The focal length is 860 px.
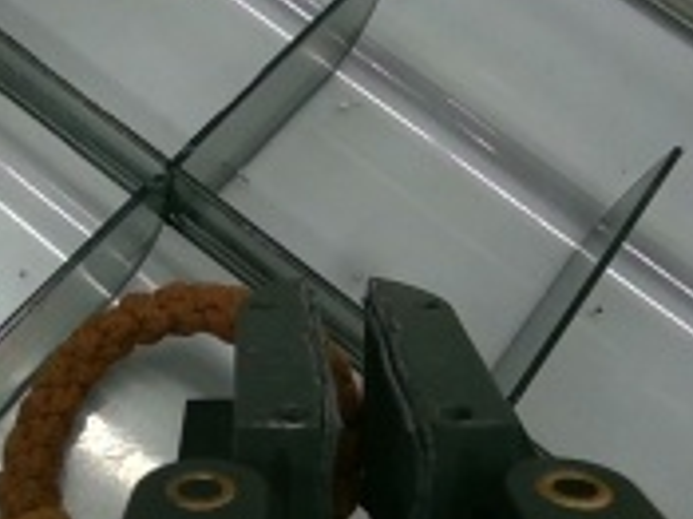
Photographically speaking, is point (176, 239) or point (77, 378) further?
point (176, 239)

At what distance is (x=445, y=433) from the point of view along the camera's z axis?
7.3 centimetres

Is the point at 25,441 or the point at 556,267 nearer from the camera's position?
the point at 25,441

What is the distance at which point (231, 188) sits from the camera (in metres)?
0.15

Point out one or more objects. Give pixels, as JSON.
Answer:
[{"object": "brown braided ring", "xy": [77, 378]}]

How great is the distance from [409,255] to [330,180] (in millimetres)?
20

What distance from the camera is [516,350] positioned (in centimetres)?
14.2

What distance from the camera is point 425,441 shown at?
2.90 inches

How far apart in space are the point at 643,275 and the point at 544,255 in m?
0.02

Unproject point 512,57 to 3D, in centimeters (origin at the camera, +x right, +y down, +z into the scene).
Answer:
(2.9, -3.6, 15.9)

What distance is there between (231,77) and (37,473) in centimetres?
8.7

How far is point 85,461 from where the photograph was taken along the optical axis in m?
0.13

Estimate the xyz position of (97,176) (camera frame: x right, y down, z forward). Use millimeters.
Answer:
(-43, -14, 146)

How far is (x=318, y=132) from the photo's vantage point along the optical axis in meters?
0.16

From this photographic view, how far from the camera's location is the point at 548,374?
0.15 metres

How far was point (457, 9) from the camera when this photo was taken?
159 mm

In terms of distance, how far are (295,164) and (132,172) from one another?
3.3cm

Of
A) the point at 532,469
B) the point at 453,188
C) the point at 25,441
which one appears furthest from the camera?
the point at 453,188
